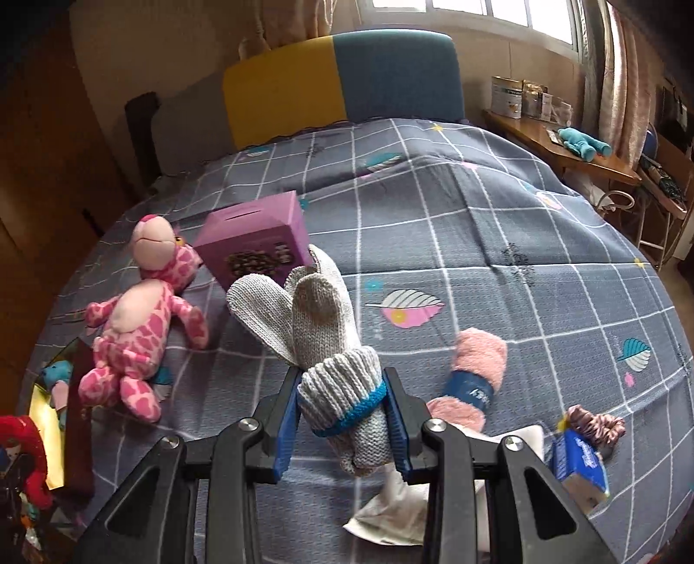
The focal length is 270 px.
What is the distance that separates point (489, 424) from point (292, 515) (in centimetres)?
18.8

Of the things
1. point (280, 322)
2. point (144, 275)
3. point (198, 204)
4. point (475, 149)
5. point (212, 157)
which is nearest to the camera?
point (280, 322)

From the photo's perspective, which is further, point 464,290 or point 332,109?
point 332,109

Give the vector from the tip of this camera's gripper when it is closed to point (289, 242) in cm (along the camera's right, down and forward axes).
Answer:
(-4.7, -9.1, 10.3)

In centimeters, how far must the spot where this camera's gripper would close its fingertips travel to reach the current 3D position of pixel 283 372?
15.1

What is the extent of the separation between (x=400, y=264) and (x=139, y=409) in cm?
35.3

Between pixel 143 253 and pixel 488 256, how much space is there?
44.5cm

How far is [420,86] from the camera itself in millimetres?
567

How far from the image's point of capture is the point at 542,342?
0.23 meters

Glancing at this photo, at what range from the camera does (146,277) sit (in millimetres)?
304

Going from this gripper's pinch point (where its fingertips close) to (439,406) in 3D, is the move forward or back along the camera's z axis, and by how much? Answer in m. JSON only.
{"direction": "forward", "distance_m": 0.059}

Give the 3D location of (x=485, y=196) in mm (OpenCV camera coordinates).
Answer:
(223, -164, 344)

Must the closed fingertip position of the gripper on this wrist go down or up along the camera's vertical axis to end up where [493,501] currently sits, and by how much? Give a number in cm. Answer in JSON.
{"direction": "down", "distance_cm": 2.2}

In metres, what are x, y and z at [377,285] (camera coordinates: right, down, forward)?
(0.043, -0.020, 0.307)

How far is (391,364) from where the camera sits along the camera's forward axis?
25.0 centimetres

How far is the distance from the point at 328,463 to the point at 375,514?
0.204 feet

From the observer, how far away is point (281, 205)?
0.23m

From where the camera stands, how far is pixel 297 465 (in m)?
0.20

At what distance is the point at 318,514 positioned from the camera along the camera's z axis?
0.17 meters

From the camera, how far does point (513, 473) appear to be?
0.05 meters

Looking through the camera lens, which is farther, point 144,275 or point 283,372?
point 144,275

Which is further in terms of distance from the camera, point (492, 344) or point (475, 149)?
point (475, 149)

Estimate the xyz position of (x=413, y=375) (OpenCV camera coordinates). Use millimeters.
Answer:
(68, 69, 238)

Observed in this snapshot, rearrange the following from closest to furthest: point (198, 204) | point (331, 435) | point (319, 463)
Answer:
point (331, 435) < point (319, 463) < point (198, 204)

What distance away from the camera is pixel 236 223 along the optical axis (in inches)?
9.14

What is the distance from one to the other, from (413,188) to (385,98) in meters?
0.47

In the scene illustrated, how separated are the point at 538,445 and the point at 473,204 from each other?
332 millimetres
